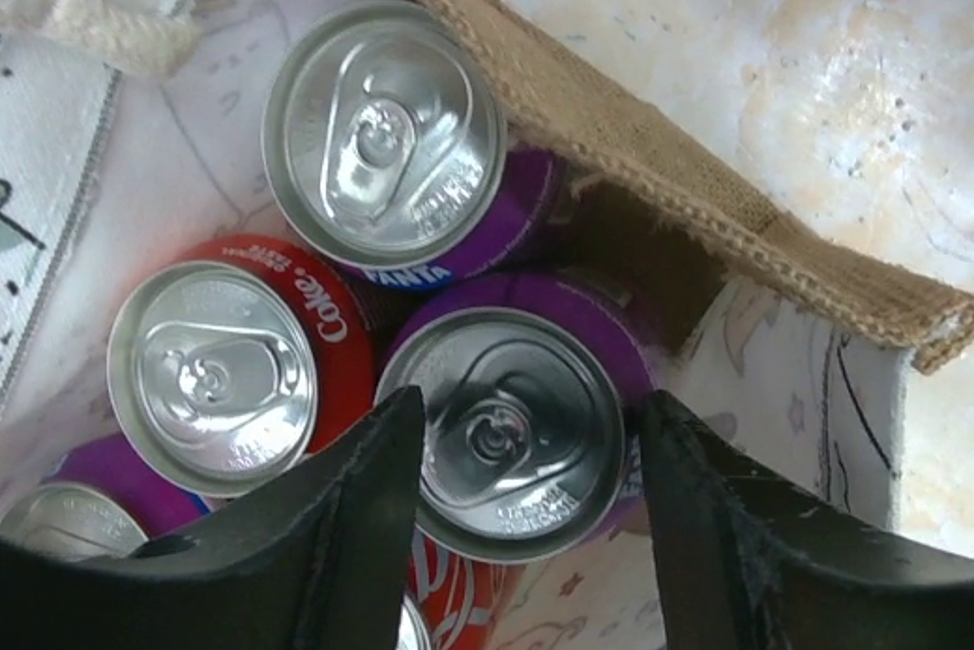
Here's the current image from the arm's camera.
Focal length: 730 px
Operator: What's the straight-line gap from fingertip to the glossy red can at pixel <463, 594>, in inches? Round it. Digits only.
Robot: 2
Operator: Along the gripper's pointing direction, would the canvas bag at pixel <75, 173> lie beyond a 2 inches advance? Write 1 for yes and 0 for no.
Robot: 0
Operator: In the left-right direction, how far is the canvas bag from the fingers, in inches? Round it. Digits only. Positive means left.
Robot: +4
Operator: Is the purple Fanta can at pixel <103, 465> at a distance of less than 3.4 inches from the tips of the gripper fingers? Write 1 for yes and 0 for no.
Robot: 0
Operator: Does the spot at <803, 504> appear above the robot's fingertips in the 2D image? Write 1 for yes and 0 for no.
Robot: 0
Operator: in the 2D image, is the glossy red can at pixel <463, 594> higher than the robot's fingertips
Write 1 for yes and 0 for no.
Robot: 0
